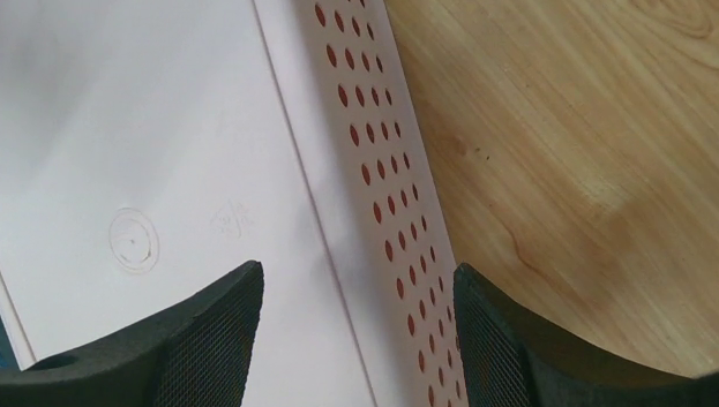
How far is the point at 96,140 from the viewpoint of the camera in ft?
0.618

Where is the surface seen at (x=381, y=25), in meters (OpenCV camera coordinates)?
(0.010, -0.078, 0.220)

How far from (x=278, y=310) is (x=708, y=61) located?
0.190 meters

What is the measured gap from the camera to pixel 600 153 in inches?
8.25

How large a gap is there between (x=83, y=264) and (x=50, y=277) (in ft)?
0.070

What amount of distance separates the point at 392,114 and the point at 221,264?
3.58 inches

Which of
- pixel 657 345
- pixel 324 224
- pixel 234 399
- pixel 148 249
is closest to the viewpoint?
pixel 234 399

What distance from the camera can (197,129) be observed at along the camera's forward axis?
0.170 meters

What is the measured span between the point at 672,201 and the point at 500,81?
0.089m

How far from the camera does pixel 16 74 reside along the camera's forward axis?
202 mm

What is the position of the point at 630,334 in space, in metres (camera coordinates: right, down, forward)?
(0.123, 0.059, 0.218)

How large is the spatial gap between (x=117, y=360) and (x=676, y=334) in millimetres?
225

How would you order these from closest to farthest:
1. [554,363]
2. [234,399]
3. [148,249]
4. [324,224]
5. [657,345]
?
1. [554,363]
2. [234,399]
3. [324,224]
4. [148,249]
5. [657,345]

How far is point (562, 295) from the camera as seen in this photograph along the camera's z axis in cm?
22.5

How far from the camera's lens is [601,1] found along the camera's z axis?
0.655 feet

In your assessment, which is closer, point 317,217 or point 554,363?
point 554,363

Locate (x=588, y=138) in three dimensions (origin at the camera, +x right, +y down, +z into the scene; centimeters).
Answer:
(9.9, -2.8, 21.0)

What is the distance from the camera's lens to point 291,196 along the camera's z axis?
0.160 meters

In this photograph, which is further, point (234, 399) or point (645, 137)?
point (645, 137)

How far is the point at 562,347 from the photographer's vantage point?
0.082m

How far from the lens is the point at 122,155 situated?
184 mm

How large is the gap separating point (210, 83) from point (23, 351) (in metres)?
0.154

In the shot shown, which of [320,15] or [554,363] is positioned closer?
[554,363]
